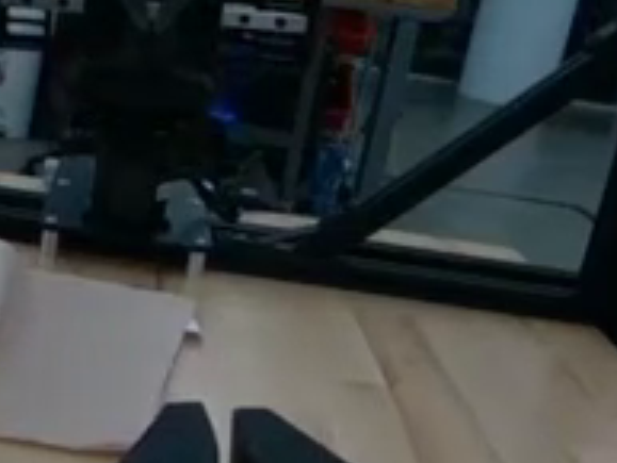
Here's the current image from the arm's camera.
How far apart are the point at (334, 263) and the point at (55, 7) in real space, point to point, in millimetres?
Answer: Roughly 301 millimetres.
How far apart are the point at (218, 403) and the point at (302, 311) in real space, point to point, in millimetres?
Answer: Roughly 174 millimetres.
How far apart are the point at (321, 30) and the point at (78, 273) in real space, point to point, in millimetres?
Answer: Roughly 236 millimetres.
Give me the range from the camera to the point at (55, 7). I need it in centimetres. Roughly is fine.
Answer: The point at (55, 7) sits about 58 centimetres away.
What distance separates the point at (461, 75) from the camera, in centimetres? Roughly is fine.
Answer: Its depth is about 569 centimetres.
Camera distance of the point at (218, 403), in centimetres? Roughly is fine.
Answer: 55 centimetres or so.
